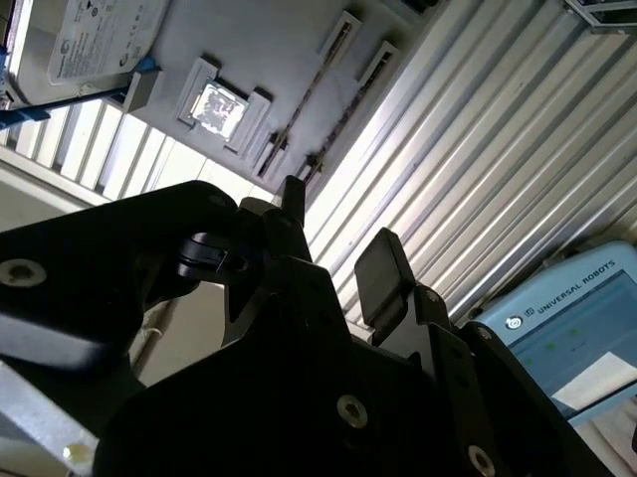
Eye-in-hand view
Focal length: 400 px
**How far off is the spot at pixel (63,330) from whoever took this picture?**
6.0 centimeters

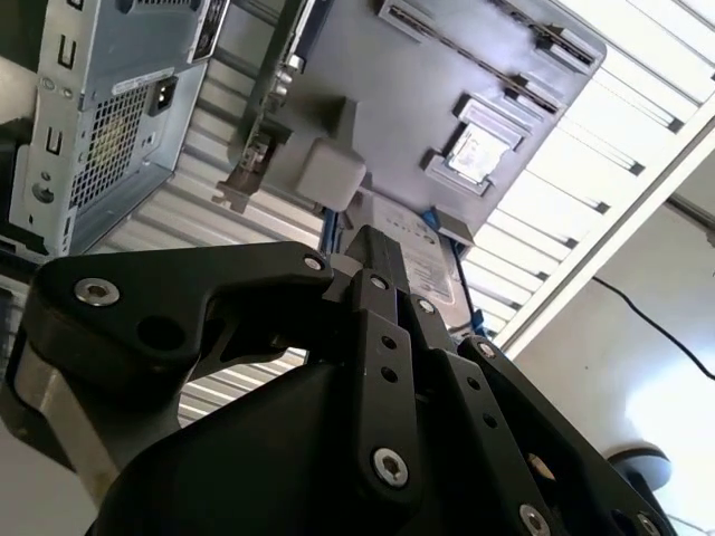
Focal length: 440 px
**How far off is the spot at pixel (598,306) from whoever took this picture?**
142.9 centimeters

